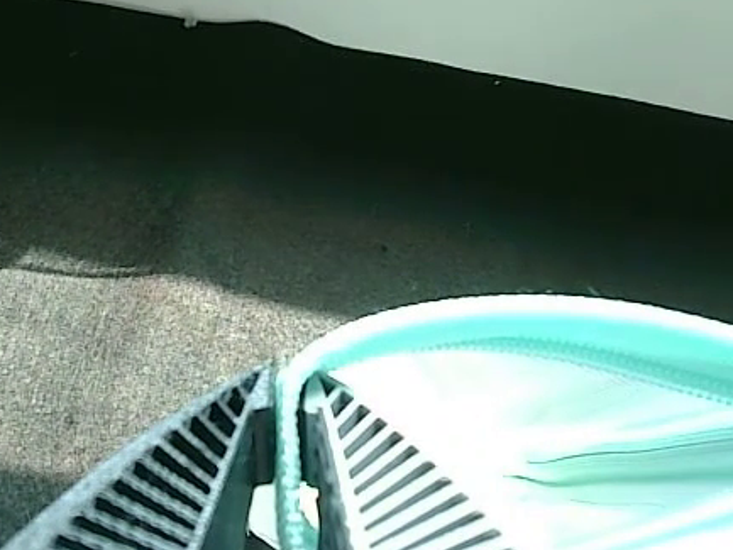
- From the camera, how far is the spot at pixel column 625, row 188 in mm?
= 374
- From the camera, how far is the spot at pixel column 102, row 511 in mm?
= 96
- From the camera, how far is the spot at pixel column 652, row 73 in mm?
= 372
- From the camera, how far is the spot at pixel column 93, row 545 in mm?
= 88
- From the camera, how far is the spot at pixel column 102, row 325 in mm?
= 325
- From the camera, how far is the spot at pixel column 632, row 259 in mm?
= 362
- Please give distance of the spot at pixel column 198, row 298 from the spot at pixel column 102, row 511. Report lengths in mm.
= 244
- Find the real distance, not the image one, between the spot at pixel column 625, row 188 and the spot at pixel column 102, row 325. Report lengths in mm.
= 251
